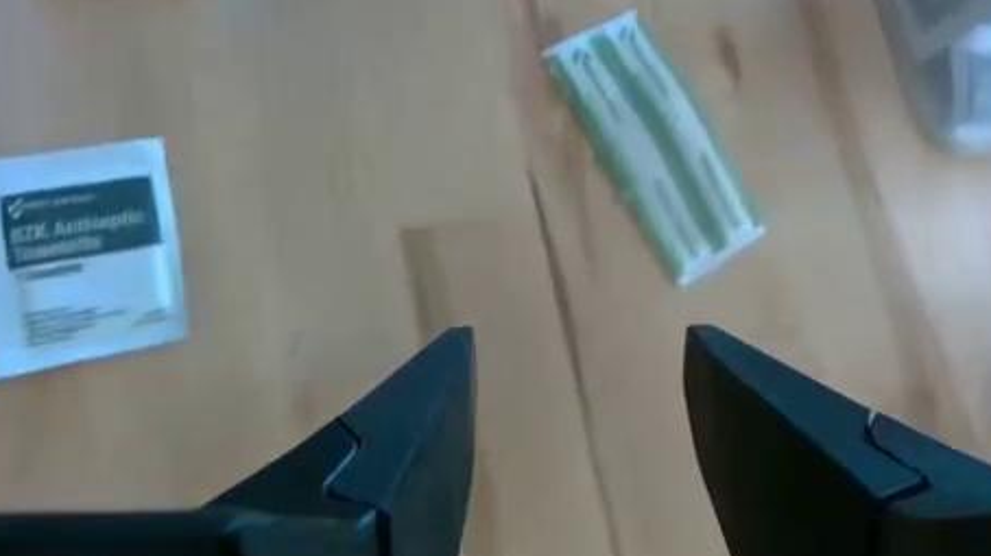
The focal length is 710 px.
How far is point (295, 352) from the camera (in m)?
0.196
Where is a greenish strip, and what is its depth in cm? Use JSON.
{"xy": [655, 121], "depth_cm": 23.7}
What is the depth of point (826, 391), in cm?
8.3
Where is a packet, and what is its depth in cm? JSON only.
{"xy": [68, 230], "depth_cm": 18.5}
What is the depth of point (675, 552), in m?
0.214
